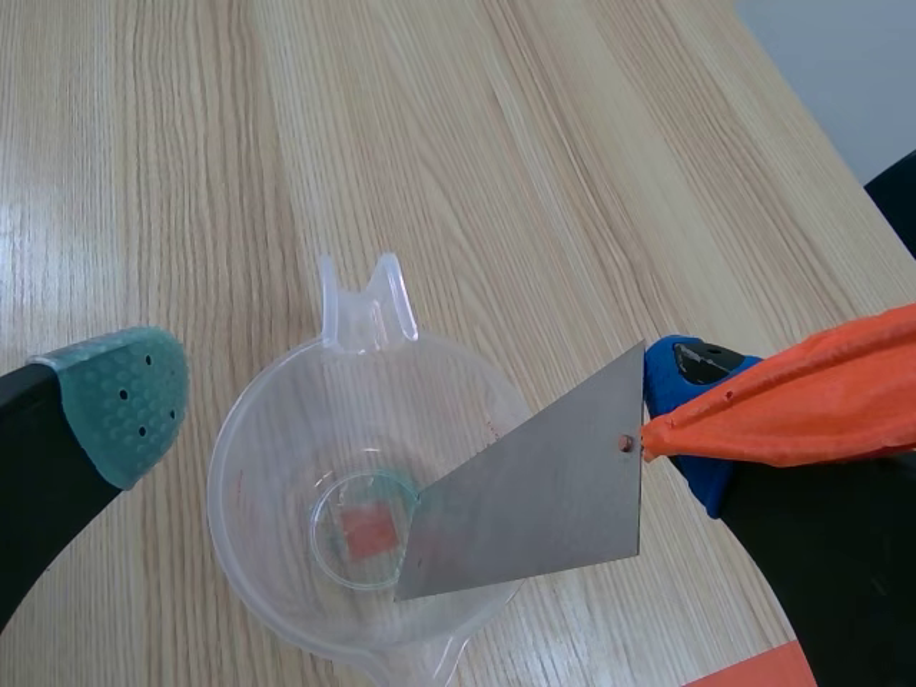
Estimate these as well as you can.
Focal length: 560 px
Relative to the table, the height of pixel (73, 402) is 166 mm.
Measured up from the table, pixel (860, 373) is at 201 mm.
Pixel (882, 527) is 196 mm above the table.
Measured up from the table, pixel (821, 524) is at 188 mm.
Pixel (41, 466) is 164 mm above the table.
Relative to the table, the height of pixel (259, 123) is 0 mm.
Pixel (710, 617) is 0 mm above the table.
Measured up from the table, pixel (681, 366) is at 175 mm.
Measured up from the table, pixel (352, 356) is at 87 mm.
